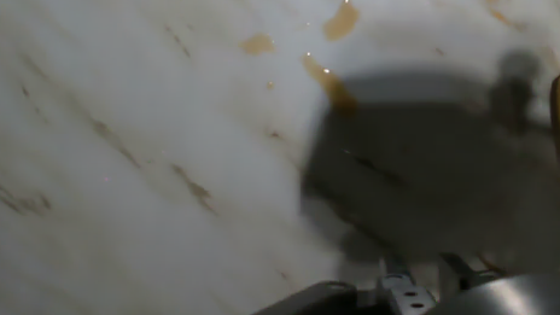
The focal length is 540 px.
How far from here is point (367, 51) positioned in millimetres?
399

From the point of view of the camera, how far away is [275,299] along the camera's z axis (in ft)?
1.538

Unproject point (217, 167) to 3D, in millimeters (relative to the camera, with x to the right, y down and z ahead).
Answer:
(-50, 8, 444)

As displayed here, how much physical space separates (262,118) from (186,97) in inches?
2.41

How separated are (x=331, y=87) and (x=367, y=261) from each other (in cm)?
14.7

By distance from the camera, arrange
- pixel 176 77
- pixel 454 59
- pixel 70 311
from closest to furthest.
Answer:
pixel 454 59 → pixel 176 77 → pixel 70 311

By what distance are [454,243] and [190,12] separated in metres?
0.273

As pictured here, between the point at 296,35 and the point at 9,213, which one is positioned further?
the point at 9,213

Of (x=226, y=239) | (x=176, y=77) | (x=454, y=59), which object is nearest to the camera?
(x=454, y=59)

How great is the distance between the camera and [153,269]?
1.574 ft

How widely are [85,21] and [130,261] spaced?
20.0cm

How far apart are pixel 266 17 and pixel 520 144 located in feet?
0.703

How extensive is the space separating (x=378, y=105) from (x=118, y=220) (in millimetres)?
236

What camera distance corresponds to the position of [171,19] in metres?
0.415

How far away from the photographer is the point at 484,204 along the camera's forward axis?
16.47 inches

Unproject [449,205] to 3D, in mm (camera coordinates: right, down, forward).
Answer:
(134, 38, 423)

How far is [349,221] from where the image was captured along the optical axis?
0.439 m

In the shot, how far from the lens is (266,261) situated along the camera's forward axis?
18.13 inches

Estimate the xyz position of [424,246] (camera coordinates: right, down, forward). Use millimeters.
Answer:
(117, 72, 436)

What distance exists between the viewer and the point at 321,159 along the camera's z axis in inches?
16.86

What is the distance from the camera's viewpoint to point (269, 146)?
0.432 meters

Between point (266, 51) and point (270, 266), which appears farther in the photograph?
point (270, 266)

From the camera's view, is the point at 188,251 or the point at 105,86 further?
the point at 188,251
